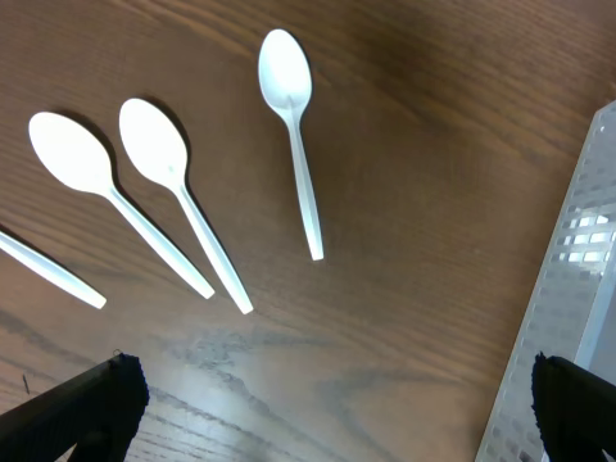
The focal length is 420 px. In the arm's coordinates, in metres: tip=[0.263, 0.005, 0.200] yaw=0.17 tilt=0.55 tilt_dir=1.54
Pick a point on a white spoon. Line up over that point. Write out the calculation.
White spoon: at (72, 154)
Going straight down, the gripper lands at: (295, 302)
Gap right in the image ≈ -0.156 m
Gap up in the image ≈ 0.101 m
Image right, in the arm's axes = (cos(yaw), sin(yaw)) = (cos(0.17), sin(0.17)) = (0.986, 0.169)
Image up, in the arm's axes = (-sin(yaw), cos(yaw)) = (-0.169, 0.986)
Move = gap right × image right + gap up × image up = -0.156 × (0.986, 0.169) + 0.101 × (-0.169, 0.986) = (-0.171, 0.073) m
Goal = tip + move = (0.263, 0.005) + (-0.171, 0.073) = (0.092, 0.078) m
Length of the move = √((-0.171)² + 0.073²) = 0.186 m
Lined up before moving (within 0.02 m)? 0.186 ≥ 0.02, so no
